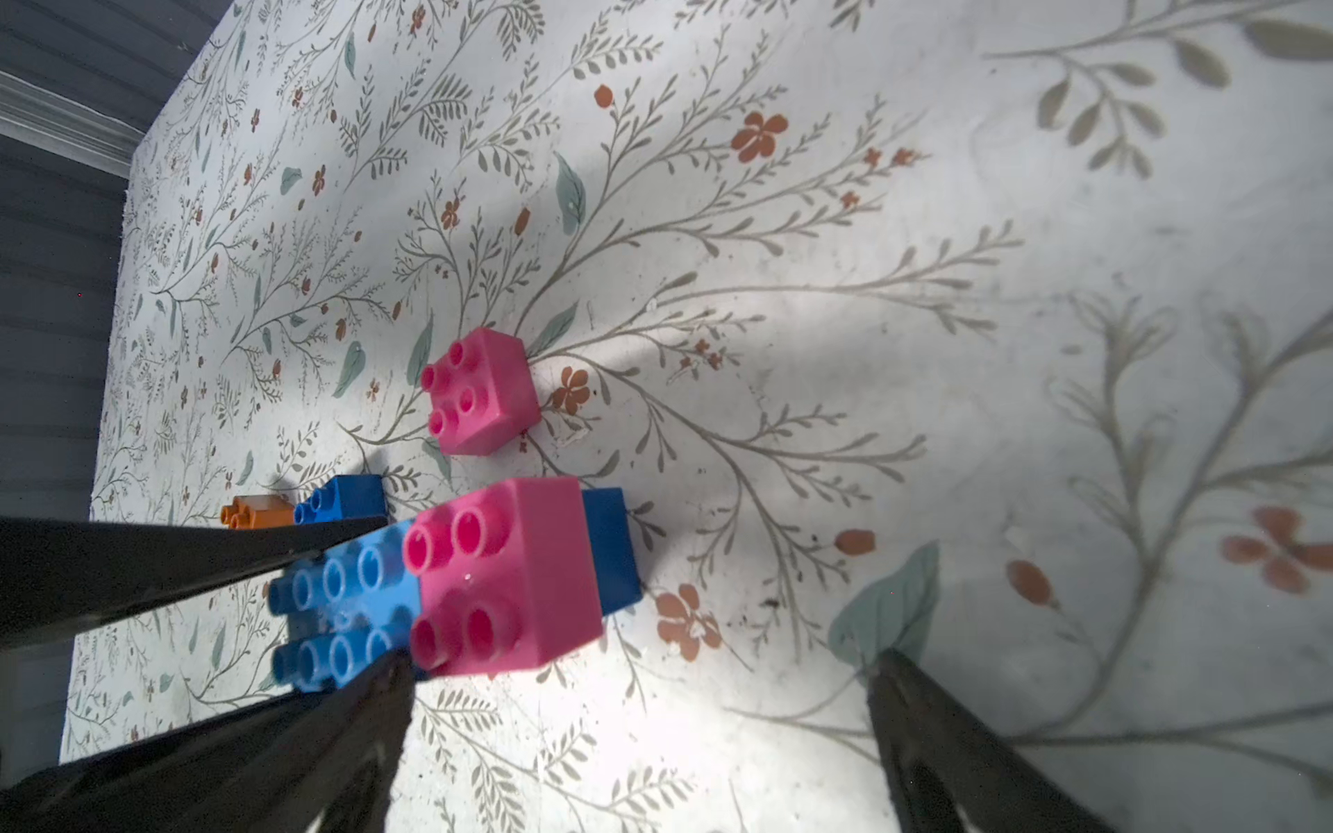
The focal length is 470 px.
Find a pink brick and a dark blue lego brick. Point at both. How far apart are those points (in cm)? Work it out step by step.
Pink brick: at (497, 550), depth: about 8.7 cm
Dark blue lego brick: at (604, 501), depth: about 13.1 cm
Gap across the image: about 1.6 cm
Depth gap = 13.1 - 8.7 = 4.4 cm
Total distance = sqrt(gap across the image^2 + depth gap^2) = sqrt(1.6^2 + 4.4^2) = 4.7 cm
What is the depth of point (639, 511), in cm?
13.9
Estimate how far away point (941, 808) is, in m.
0.08
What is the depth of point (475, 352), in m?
0.15
